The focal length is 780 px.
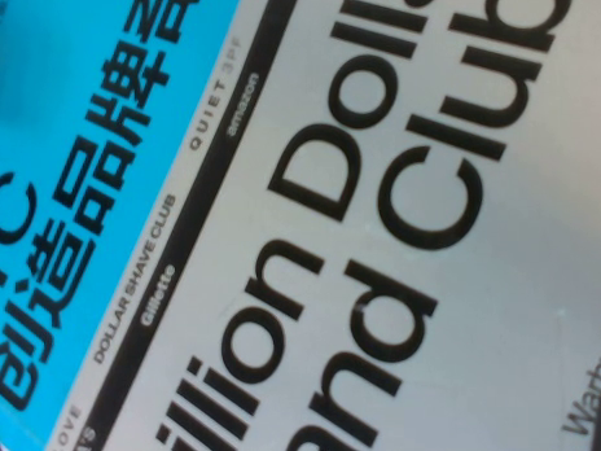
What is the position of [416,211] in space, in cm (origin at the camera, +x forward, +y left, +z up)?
(17.3, -2.6, 0.3)

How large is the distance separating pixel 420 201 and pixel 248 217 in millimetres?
49

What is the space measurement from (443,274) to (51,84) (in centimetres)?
15.0

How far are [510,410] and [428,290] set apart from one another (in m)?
0.030

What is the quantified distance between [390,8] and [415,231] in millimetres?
56

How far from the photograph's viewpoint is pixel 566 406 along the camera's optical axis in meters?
0.147

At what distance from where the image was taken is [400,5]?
0.188 m

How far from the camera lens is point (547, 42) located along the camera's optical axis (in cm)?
16.4

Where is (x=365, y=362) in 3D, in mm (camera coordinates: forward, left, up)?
(172, -14, -30)

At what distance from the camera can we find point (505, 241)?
15.9 cm

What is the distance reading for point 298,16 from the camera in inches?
8.02

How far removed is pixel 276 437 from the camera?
182mm

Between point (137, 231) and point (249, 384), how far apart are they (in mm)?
60

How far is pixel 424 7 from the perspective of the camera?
18.4 cm

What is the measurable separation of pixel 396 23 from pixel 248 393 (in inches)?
3.75

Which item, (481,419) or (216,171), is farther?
(216,171)

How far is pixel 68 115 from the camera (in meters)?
0.247

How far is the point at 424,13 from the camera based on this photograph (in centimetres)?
18.4

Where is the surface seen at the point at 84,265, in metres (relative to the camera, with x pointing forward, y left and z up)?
(0.234, 0.063, -0.012)

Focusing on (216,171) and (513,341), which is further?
(216,171)

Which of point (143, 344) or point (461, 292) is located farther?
point (143, 344)
